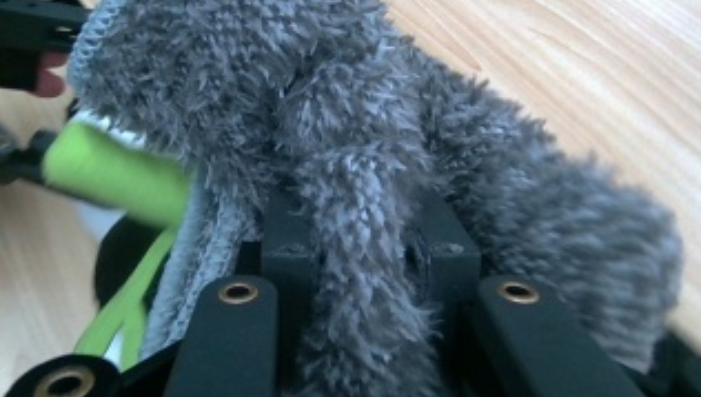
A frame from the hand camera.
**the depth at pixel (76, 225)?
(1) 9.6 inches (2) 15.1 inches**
1

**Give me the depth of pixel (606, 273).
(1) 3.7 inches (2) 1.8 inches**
1

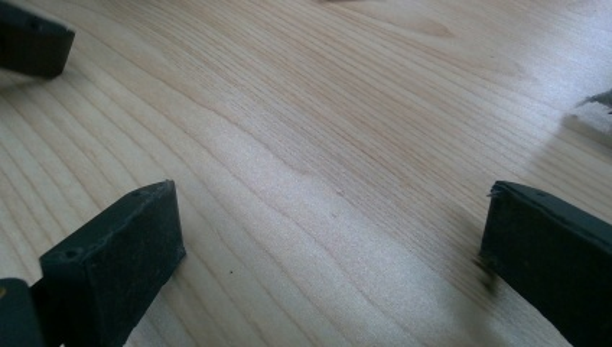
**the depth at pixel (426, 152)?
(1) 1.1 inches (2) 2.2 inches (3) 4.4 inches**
3

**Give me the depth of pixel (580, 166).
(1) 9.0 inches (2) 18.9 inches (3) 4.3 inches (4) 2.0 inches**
3

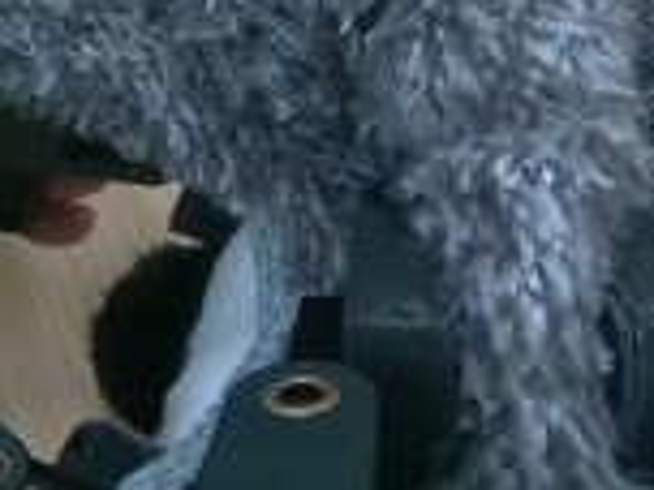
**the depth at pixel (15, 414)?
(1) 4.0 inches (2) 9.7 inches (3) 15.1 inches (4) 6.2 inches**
2

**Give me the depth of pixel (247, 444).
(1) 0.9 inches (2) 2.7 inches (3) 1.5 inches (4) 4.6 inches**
2

